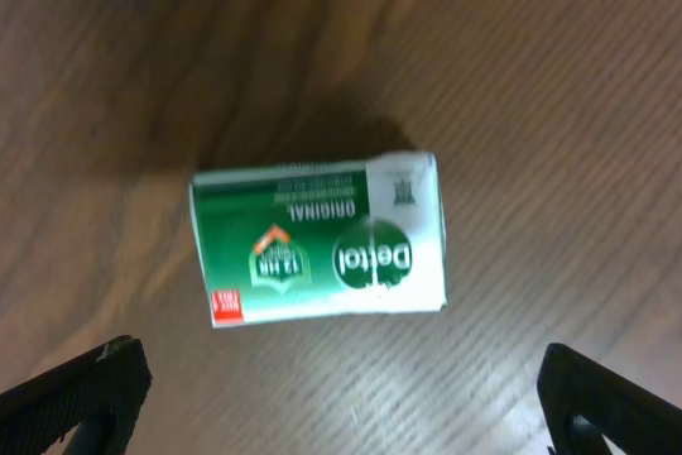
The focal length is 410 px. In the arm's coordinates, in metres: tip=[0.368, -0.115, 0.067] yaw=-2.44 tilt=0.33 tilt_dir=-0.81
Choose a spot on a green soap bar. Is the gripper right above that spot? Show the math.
Green soap bar: at (320, 234)
Where the gripper would land: (340, 308)
Offset right in the image ≈ -0.007 m
Offset up in the image ≈ 0.027 m
Image right, in the arm's axes = (cos(yaw), sin(yaw)) = (cos(-2.44), sin(-2.44)) = (-0.764, -0.645)
Image up, in the arm's axes = (-sin(yaw), cos(yaw)) = (0.645, -0.764)
Move = offset right × image right + offset up × image up = -0.007 × (-0.764, -0.645) + 0.027 × (0.645, -0.764) = (0.023, -0.016) m
Goal = tip + move = (0.368, -0.115) + (0.023, -0.016) = (0.391, -0.131) m
Length of the move = √(0.023² + (-0.016)²) = 0.028 m
Lined up (within 0.02 m)? 0.028 ≥ 0.02, so no
